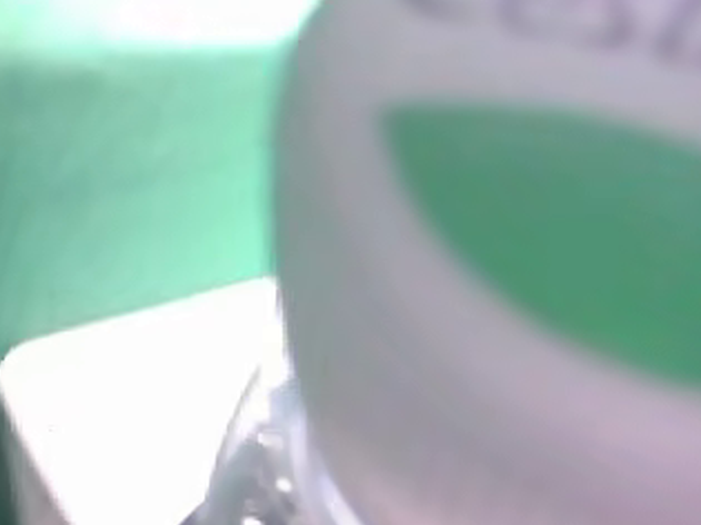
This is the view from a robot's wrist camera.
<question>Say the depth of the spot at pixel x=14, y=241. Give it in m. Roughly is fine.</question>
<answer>0.59 m</answer>
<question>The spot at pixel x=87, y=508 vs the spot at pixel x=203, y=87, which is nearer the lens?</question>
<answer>the spot at pixel x=87, y=508</answer>
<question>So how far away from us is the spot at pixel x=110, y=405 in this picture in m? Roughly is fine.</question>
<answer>0.54 m</answer>
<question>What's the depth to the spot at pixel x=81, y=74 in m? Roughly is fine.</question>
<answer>0.58 m</answer>
